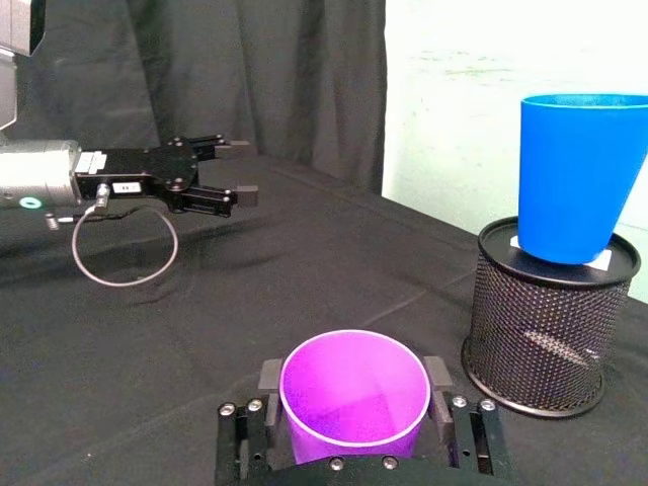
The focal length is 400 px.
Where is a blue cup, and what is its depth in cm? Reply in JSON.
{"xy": [583, 178], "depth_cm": 18.7}
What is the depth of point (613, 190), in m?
0.189
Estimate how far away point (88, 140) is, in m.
0.702
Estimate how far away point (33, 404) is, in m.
0.264
